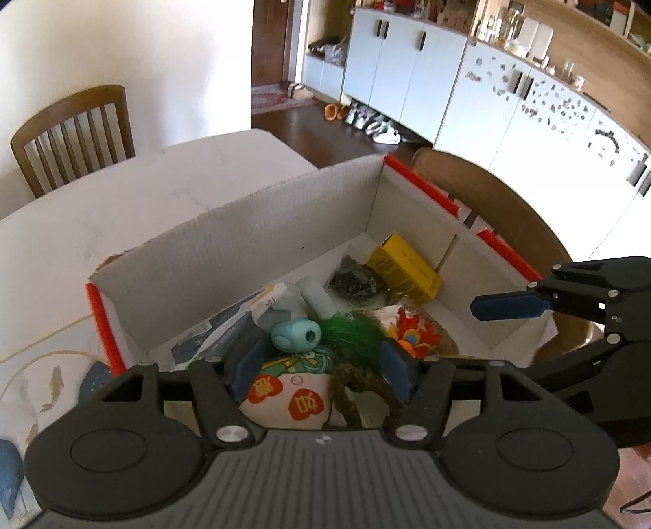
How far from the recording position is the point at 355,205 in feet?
1.02

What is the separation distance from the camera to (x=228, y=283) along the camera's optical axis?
25.9 cm

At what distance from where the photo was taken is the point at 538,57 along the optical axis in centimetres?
111.1

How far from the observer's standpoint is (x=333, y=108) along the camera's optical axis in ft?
7.48

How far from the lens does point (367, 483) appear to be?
4.5cm

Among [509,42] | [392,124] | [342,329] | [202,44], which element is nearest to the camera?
[342,329]

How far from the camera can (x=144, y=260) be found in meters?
0.18

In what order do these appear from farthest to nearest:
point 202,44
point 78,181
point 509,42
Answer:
point 509,42 → point 202,44 → point 78,181

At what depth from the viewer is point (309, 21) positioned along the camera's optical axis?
6.933 ft

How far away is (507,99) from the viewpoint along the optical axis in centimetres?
124.9

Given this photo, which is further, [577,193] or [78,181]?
[577,193]

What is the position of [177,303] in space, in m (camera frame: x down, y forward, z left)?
(0.026, 0.228, 0.118)

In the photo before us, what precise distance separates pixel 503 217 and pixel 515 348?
0.32 metres

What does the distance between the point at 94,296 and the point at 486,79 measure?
1903 mm

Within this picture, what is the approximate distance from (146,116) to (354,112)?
1703 mm

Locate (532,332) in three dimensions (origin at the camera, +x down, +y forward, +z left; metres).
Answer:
(0.050, 0.204, -0.172)

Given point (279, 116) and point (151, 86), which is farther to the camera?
point (279, 116)

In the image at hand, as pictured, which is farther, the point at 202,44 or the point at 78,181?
the point at 202,44

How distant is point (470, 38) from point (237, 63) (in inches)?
51.31

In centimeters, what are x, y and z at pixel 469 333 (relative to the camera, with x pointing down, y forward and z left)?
(6.4, 29.1, -15.4)

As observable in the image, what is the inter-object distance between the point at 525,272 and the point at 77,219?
1.757 feet

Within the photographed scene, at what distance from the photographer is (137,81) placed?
78.6 centimetres

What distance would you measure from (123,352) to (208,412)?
0.376ft
